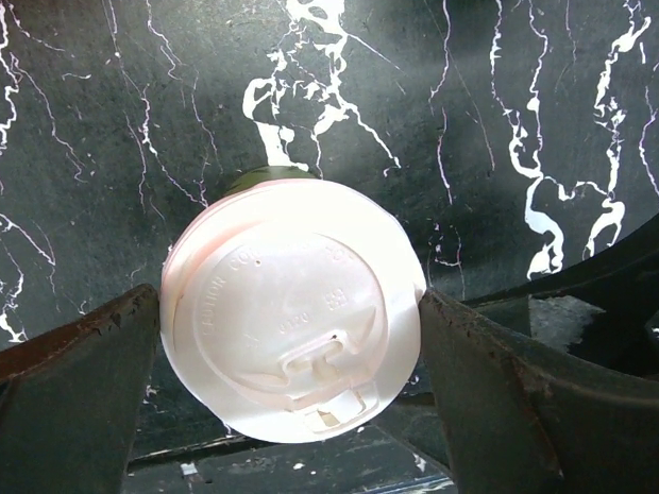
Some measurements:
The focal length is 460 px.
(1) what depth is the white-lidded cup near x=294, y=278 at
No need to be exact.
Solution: 138 millimetres
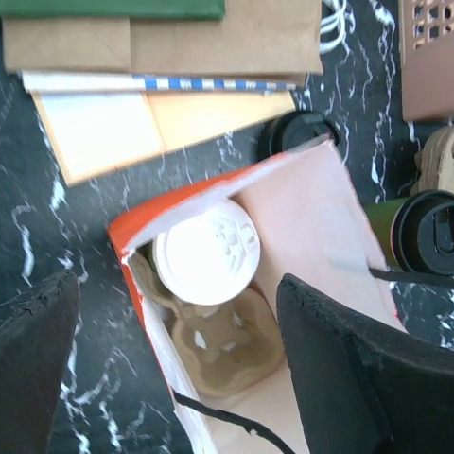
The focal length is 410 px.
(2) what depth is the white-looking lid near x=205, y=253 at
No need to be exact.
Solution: 322 millimetres
